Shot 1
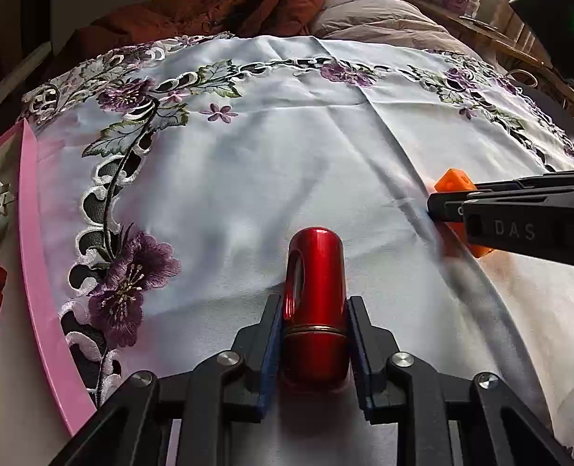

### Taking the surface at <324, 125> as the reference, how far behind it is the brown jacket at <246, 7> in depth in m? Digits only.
0.263

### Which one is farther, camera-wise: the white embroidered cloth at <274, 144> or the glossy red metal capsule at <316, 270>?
white embroidered cloth

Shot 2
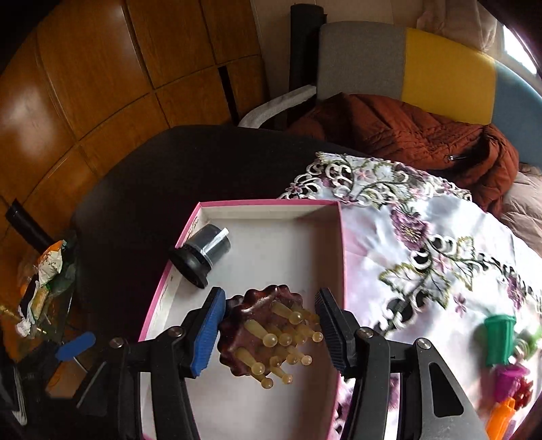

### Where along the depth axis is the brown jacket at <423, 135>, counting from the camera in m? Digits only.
0.419

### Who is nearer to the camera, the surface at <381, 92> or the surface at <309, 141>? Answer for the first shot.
surface at <309, 141>

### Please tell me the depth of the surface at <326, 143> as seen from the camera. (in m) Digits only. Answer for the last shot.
0.376

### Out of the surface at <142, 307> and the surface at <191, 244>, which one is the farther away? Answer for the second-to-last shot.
surface at <191, 244>

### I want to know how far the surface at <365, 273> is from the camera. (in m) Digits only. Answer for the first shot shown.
0.140

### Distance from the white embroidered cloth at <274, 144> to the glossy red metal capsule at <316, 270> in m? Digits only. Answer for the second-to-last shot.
0.111

